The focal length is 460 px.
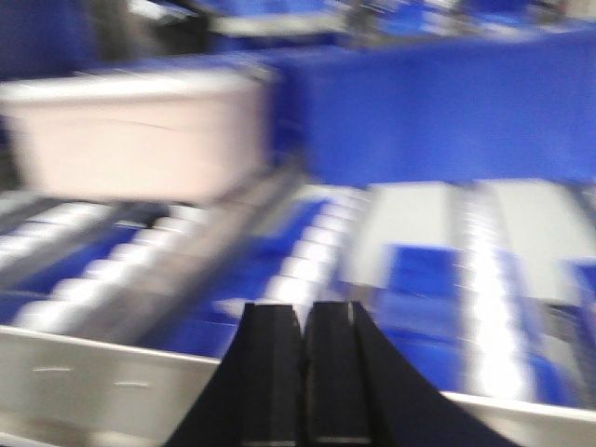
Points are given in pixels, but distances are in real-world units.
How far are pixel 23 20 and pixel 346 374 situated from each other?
1062 mm

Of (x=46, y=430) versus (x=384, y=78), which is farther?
(x=384, y=78)

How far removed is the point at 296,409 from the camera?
77 millimetres

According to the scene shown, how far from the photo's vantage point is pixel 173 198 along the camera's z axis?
1.815ft

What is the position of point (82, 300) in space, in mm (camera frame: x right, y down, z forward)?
(-167, 70, 357)

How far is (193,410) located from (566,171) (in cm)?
57.9

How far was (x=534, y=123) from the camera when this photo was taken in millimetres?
533

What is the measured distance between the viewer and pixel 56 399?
0.988 feet

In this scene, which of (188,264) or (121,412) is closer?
(121,412)

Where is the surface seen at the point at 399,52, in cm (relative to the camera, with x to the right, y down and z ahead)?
(11.5, -18.0, 53.2)

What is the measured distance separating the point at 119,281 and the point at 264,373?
32.4cm

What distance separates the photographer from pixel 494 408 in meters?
0.21

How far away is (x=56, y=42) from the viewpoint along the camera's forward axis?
3.168 feet

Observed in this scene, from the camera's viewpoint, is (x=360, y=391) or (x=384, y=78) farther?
(x=384, y=78)

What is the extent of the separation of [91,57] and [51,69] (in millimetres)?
83

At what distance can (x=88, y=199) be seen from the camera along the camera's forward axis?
59.3 cm

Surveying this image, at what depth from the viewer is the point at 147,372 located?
0.27 m
